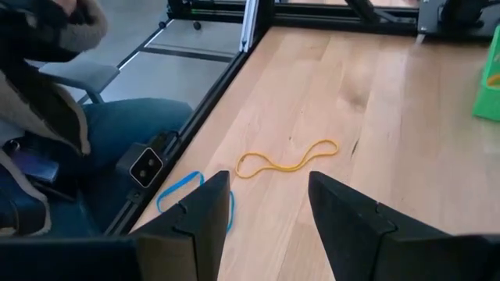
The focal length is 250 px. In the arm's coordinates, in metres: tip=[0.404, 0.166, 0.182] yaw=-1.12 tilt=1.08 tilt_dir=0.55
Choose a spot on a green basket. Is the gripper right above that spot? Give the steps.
Green basket: pixel (487, 105)
Spot straight below the gripper: below the picture
Gap right in the picture ~ 0.268 m
Gap up in the picture ~ 0.187 m
Picture right, in the arm's axes = (cos(yaw), sin(yaw)) = (cos(-1.12), sin(-1.12)) = (0.436, -0.900)
Picture up, in the arm's axes = (-sin(yaw), cos(yaw)) = (0.900, 0.436)
Move = gap right * picture right + gap up * picture up = 0.268 * (0.436, -0.900) + 0.187 * (0.900, 0.436) = (0.285, -0.160) m
Goal = tip + move = (0.404, 0.166) + (0.285, -0.160) = (0.689, 0.006) m
Length of the move = sqrt(0.285**2 + (-0.160)**2) = 0.327 m
Lined up (within 0.02 m)? 0.327 >= 0.02, so no
